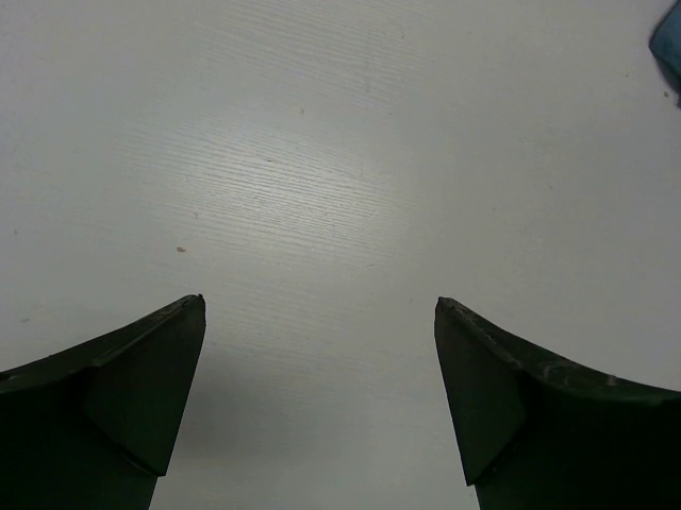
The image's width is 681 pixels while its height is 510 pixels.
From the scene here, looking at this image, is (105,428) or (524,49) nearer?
(105,428)

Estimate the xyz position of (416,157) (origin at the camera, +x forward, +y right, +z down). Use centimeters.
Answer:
(37.6, 7.6, -9.1)

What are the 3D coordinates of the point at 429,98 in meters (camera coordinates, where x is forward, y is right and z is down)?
(0.380, 0.088, -0.147)

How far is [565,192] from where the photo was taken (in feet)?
1.359

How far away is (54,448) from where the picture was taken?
0.234 ft

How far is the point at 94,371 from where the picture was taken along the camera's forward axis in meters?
0.083

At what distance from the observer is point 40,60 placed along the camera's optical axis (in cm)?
30.6

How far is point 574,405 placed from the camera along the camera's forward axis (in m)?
0.062

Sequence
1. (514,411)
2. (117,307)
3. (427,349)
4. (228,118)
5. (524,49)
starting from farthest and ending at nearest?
(524,49) → (427,349) → (228,118) → (117,307) → (514,411)

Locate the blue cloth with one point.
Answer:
(670, 48)

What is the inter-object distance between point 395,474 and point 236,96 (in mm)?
352

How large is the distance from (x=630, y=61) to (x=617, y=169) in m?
0.118

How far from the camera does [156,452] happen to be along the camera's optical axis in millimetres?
112

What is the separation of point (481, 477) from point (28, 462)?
95 mm

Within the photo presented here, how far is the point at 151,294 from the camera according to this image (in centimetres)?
32.2

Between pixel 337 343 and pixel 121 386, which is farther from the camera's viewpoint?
pixel 337 343

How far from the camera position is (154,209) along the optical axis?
323mm

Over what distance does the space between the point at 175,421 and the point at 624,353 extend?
0.468 m
